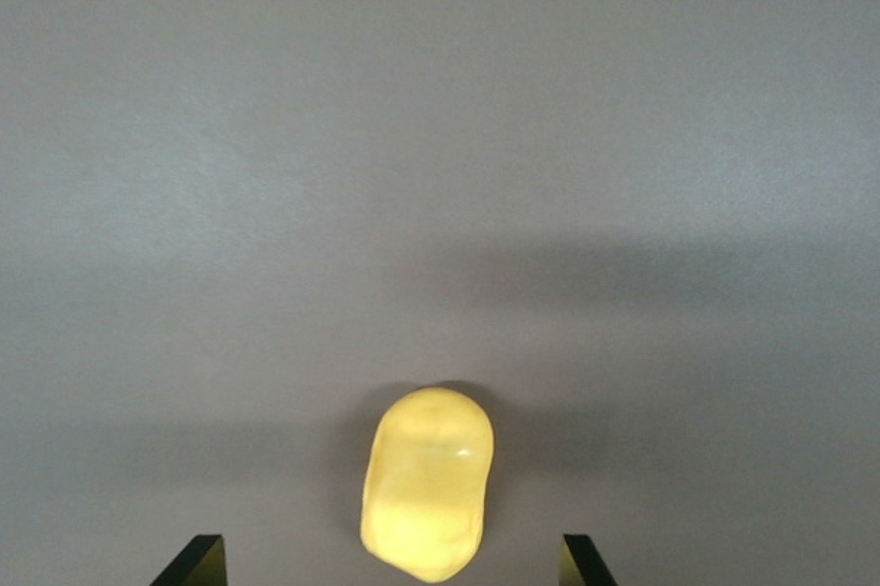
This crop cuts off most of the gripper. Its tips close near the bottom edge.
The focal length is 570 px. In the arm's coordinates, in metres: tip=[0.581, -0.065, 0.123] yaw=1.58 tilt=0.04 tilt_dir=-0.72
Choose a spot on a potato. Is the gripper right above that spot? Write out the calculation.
Potato: at (426, 481)
Going straight down, the gripper lands at: (411, 480)
Gap right in the image ≈ 0.006 m
Gap up in the image ≈ 0.000 m
Image right, in the arm's axes = (cos(yaw), sin(yaw)) = (cos(1.58), sin(1.58)) = (-0.009, 1.000)
Image up, in the arm's axes = (-sin(yaw), cos(yaw)) = (-1.000, -0.009)
Move = gap right * image right + gap up * image up = 0.006 * (-0.009, 1.000) + 0.000 * (-1.000, -0.009) = (0.000, 0.006) m
Target = tip + move = (0.581, -0.065) + (0.000, 0.006) = (0.581, -0.059) m
Distance to move = sqrt(0.000^2 + 0.006^2) = 0.006 m
Lined up (within 0.02 m)? 0.006 < 0.02, so yes
